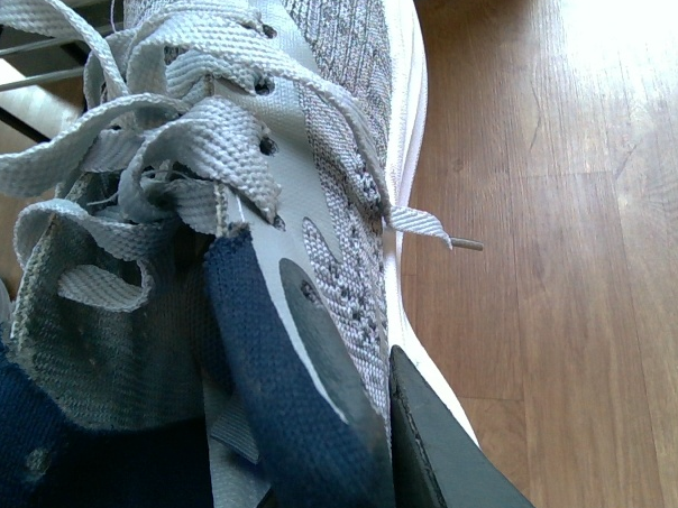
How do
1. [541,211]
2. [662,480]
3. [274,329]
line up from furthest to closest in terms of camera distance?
[541,211] → [662,480] → [274,329]

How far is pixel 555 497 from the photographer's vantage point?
1.347 ft

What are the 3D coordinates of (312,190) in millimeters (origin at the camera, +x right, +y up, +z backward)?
(-5, 12, -84)

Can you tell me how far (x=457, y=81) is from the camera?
0.60 meters

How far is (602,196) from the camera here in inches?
19.47

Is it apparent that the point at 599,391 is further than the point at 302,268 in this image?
Yes

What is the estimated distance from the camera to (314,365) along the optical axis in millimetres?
63

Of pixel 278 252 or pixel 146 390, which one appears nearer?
pixel 278 252

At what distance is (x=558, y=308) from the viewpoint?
18.36 inches

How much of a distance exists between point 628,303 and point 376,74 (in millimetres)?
446

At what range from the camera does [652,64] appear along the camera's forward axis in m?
0.53

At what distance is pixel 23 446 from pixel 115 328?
0.03 m

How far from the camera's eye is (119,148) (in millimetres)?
85

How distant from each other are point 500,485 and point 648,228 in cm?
51.4

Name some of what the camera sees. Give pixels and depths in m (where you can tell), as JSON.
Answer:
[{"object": "grey laces", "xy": [149, 110]}, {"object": "navy tongue", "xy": [272, 379], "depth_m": 0.061}]

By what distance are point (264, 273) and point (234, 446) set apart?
0.04 metres

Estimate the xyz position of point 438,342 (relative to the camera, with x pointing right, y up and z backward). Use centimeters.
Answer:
(10.9, -9.7, -48.9)

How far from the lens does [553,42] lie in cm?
57.7
